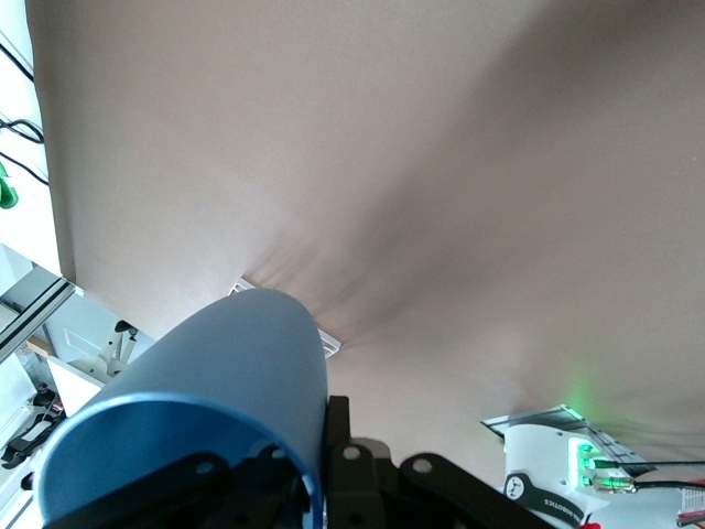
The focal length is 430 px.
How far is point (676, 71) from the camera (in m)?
0.321
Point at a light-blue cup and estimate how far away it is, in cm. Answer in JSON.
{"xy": [231, 382], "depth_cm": 11.9}
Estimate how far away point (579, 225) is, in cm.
44.6
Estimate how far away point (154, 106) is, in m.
0.546
